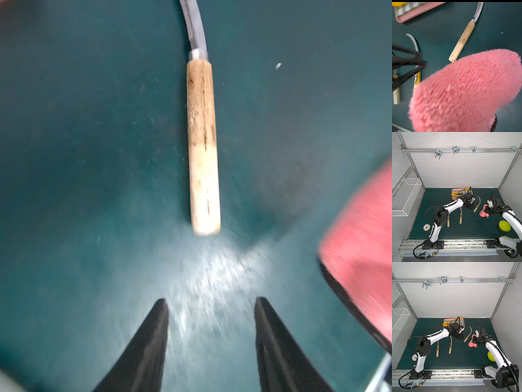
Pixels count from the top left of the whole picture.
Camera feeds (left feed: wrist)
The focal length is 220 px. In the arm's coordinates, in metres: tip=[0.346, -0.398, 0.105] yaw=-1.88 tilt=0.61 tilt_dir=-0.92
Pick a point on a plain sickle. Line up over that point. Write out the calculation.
Plain sickle: at (202, 142)
Spot straight below the gripper: (172, 260)
Offset right in the picture ≈ 0.018 m
Offset up in the picture ≈ 0.087 m
Picture right, in the arm's axes = (cos(yaw), sin(yaw)) = (cos(-1.88), sin(-1.88)) = (-0.304, -0.953)
Picture up, in the arm's axes = (-sin(yaw), cos(yaw)) = (0.953, -0.304)
Move = offset right · picture right + offset up · picture up = 0.018 · (-0.304, -0.953) + 0.087 · (0.953, -0.304) = (0.077, -0.044) m
New position = tip + move = (0.346, -0.398) + (0.077, -0.044) = (0.423, -0.442) m
Distance to move = √(0.077² + (-0.044)²) = 0.089 m
Lined up before moving (within 0.02 m)? 0.089 ≥ 0.02, so no
